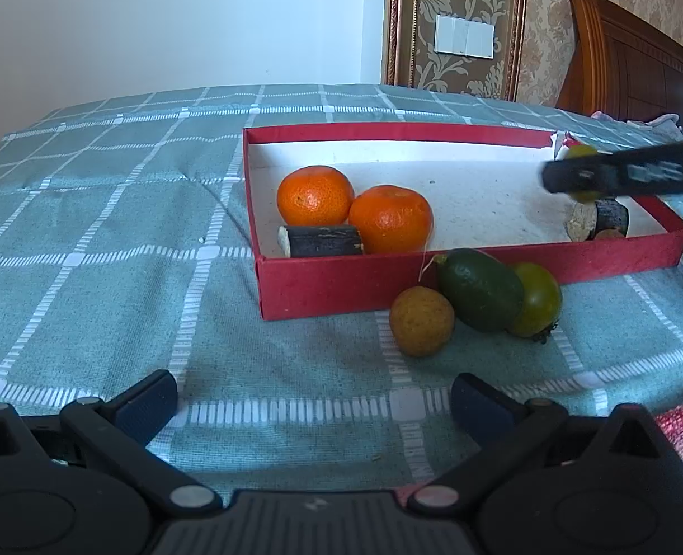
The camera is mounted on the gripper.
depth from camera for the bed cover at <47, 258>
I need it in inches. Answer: Estimated at 8.4 in.
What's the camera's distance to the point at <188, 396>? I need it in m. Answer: It's about 0.149 m away.
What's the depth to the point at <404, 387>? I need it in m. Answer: Maybe 0.158 m.
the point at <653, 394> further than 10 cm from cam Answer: Yes.
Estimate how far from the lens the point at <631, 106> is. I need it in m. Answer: I'd say 1.057 m.
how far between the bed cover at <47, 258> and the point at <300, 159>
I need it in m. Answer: Around 0.205 m, point to point.
